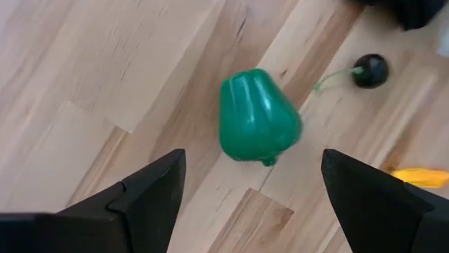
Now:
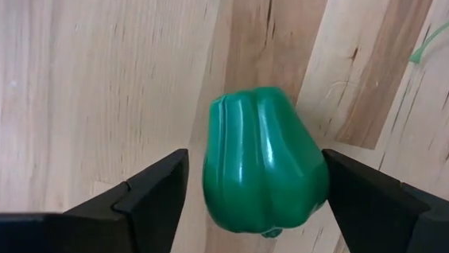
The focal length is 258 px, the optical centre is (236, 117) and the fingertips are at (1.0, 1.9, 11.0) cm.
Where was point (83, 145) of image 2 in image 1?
[72, 68]
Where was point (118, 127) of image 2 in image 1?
[107, 65]
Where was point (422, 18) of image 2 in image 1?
[325, 66]
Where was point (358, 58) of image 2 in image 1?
[285, 76]
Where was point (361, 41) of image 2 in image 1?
[289, 67]
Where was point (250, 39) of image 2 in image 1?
[224, 38]
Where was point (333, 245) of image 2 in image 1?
[235, 205]
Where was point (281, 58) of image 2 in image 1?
[239, 60]
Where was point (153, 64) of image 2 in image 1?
[153, 29]
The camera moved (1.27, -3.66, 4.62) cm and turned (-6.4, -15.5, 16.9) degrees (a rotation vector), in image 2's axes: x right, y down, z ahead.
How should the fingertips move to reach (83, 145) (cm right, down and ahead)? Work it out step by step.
In image 1: (72, 68)
Lens distortion: small
Without the rotation = (72, 68) rotated by (6.4, 15.5, -16.9) degrees = (145, 81)
Disparity in y = 81 - 145 = -64 px
Pixels from centre = 81 - 117 = -36 px
Depth = (focal length · move down - pixels from centre · move ahead) / disparity = (258 · (-3.66) - (-36) · 4.62) / (-64) = (-944.28 - (-166.32)) / (-64) = -777.96 / (-64) = 12.2 cm
Right of the camera = (x - centre x) · depth / focal length = (83 - 236) · 12.2 / 258 = -7.2 cm
Down from the camera = (y - centre y) · depth / focal length = (145 - 117) · 12.2 / 258 = 1.3 cm
Offset = (right, down, depth) - fingertips = (-7.2, 1.3, 12.2) - (1.0, 1.9, 11.0) = (-8.2, -0.6, 1.2) cm
Would the fingertips close on that exact spot? no
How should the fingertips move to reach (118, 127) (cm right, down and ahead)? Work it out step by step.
In image 1: (107, 65)
Lens distortion: small
Without the rotation = (107, 65) rotated by (6.4, 15.5, -16.9) degrees = (171, 68)
Disparity in y = 68 - 127 = -59 px
Pixels from centre = 68 - 117 = -49 px
Depth = (focal length · move down - pixels from centre · move ahead) / disparity = (258 · (-3.66) - (-49) · 4.62) / (-59) = (-944.28 - (-226.38)) / (-59) = -717.9 / (-59) = 12.2 cm
Right of the camera = (x - centre x) · depth / focal length = (118 - 236) · 12.2 / 258 = -5.6 cm
Down from the camera = (y - centre y) · depth / focal length = (127 - 117) · 12.2 / 258 = 0.5 cm
Offset = (right, down, depth) - fingertips = (-5.6, 0.5, 12.2) - (1.0, 1.9, 11.0) = (-6.6, -1.4, 1.2) cm
Would the fingertips close on that exact spot? no
